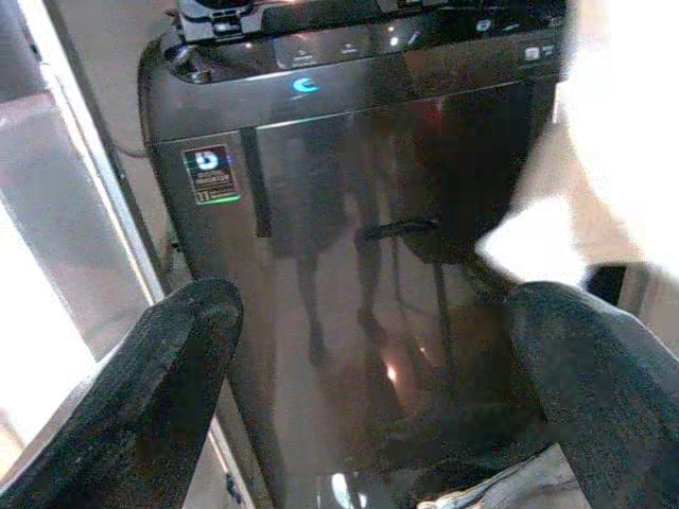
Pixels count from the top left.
The camera is separated from the surface at (579, 461) by 0.077 m.
The camera is separated from the surface at (243, 195) by 0.479 m.
The camera is separated from the surface at (188, 329) by 0.073 m.
The camera is separated from the surface at (571, 335) by 0.078 m.
The camera is separated from the surface at (590, 475) by 0.074 m.
The camera is separated from the surface at (81, 426) by 0.058 m.
Measured in 3D, the distance from the surface at (81, 426) to the surface at (579, 461) is 0.081 m.
From the look of it, the surface at (323, 423) is 0.688 m from the camera.
